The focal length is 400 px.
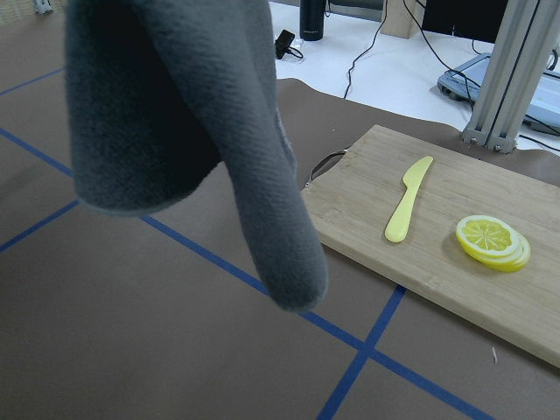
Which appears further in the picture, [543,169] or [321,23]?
[321,23]

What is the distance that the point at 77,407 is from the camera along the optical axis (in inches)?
12.99

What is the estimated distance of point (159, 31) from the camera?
4.12 inches

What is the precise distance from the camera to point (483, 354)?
355mm

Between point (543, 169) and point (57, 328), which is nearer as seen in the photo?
point (57, 328)

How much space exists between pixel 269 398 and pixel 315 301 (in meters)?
0.240

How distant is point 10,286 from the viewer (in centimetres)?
42.4

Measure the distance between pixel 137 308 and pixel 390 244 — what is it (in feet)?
0.877

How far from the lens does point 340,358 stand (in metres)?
0.356

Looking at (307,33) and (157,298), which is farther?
(307,33)

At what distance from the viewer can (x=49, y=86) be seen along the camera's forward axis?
777mm

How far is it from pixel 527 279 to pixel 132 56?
41.2cm

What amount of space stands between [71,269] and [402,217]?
0.368m

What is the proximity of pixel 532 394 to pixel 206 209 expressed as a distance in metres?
0.377

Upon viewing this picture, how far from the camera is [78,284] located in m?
0.423

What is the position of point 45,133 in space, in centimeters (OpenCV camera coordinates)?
(-38.0, -12.1, 65.0)

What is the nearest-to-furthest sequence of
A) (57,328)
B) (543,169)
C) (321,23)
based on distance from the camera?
(57,328) → (543,169) → (321,23)

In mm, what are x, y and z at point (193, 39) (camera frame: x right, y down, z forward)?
(-23, -44, 105)

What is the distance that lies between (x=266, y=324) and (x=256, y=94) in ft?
0.993

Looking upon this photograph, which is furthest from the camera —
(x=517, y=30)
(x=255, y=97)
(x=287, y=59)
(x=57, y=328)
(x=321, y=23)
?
(x=321, y=23)

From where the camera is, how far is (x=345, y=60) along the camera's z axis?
109.1 cm

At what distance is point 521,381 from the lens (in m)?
0.336

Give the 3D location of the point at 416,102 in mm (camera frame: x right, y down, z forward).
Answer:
(303, -238, 908)
